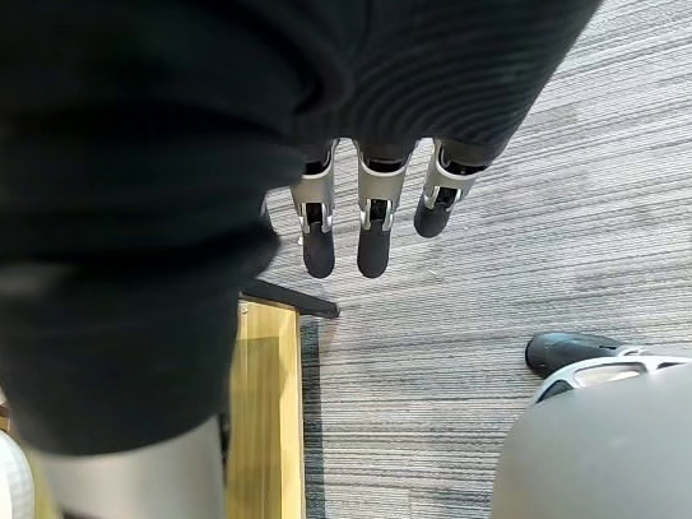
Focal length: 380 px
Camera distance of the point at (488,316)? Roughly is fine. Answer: 533 millimeters
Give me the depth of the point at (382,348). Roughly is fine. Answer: 588 millimeters
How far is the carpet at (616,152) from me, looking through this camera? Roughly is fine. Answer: 506 millimeters
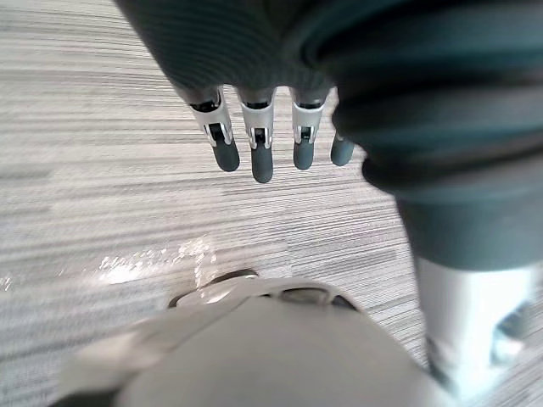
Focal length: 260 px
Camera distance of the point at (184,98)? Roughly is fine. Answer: 99 millimeters
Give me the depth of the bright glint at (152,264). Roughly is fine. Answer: 485 millimeters
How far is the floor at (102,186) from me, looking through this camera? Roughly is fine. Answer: 483 millimeters
